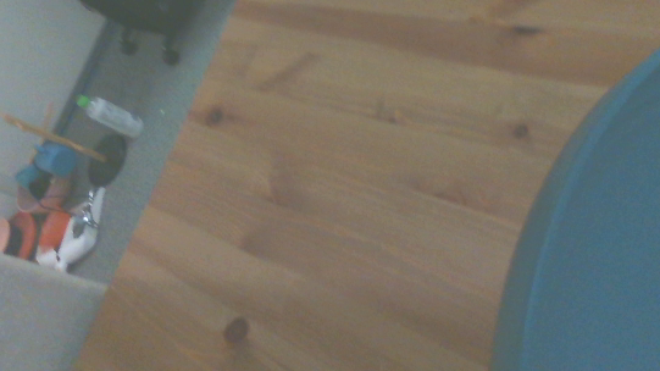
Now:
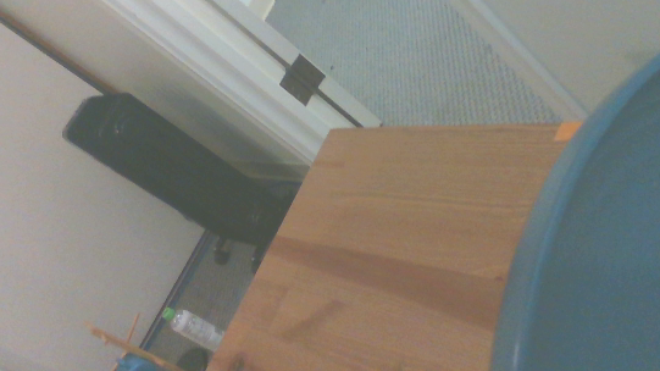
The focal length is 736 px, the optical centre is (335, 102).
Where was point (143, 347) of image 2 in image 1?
[58, 135]
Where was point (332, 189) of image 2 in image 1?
out of view
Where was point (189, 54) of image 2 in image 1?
out of view
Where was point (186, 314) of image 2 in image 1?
[100, 101]
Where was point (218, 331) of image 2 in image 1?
[135, 117]
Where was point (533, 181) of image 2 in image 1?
out of view
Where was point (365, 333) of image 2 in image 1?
[343, 77]
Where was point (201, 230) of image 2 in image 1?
[103, 20]
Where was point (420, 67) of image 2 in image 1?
out of view
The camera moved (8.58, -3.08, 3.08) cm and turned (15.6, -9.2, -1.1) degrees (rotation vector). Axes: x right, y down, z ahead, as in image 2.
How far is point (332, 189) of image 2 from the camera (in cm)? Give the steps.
Match in image 1: out of view, so can't triangulate
Estimated depth ≈ 74.5 cm
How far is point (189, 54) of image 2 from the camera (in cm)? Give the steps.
Match in image 1: out of view, so can't triangulate
Estimated depth ≈ 182.8 cm
